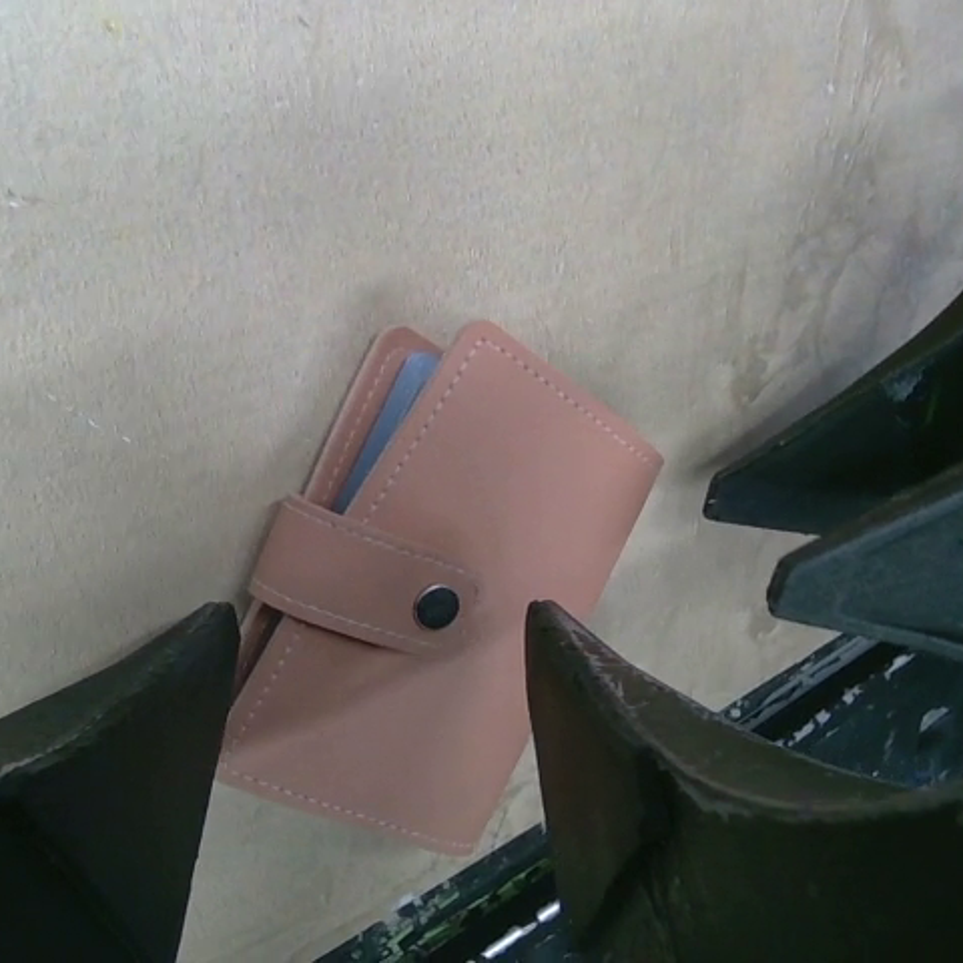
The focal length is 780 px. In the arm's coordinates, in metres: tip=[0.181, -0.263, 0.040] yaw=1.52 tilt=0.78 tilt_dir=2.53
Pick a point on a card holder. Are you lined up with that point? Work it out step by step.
Card holder: at (378, 717)
Where the gripper would land, going straight down: (371, 614)
Error right in the picture ≈ 0.003 m
Error up in the picture ≈ -0.024 m
Picture right, in the arm's axes = (cos(yaw), sin(yaw)) = (cos(1.52), sin(1.52)) = (0.051, 0.999)
Picture up, in the arm's axes = (-sin(yaw), cos(yaw)) = (-0.999, 0.051)
Move = error right · picture right + error up · picture up = 0.003 · (0.051, 0.999) + (-0.024) · (-0.999, 0.051) = (0.024, 0.002) m
Goal = tip + move = (0.181, -0.263) + (0.024, 0.002) = (0.205, -0.261) m
Length of the move = √(0.024² + 0.002²) = 0.024 m
Lined up (within 0.02 m)? 0.024 ≥ 0.02, so no
